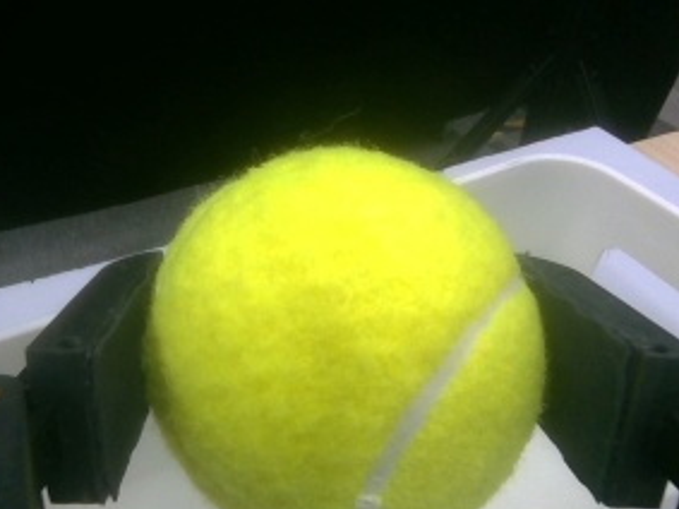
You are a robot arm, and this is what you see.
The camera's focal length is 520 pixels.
### Which of the white tray located at [617, 202] and point [320, 15] is the camera farther from?
A. the white tray located at [617, 202]
B. point [320, 15]
B

### From the white tray located at [617, 202], how far is the yellow tennis ball located at [341, 346]?
A. 8 centimeters
B. 14 centimeters
B

### What's the depth of point [593, 294] in this frame?
A. 5 centimeters
B. 9 centimeters
B

### please estimate depth for the yellow tennis ball located at [341, 346]
A. 7 centimeters
B. 5 centimeters
A

### Farther one, point [5, 135] or point [253, 205]?
A. point [253, 205]
B. point [5, 135]
B

### Looking at this photo, what's the depth of point [89, 330]?
A. 5 centimeters
B. 7 centimeters
C. 3 centimeters
D. 10 centimeters
B

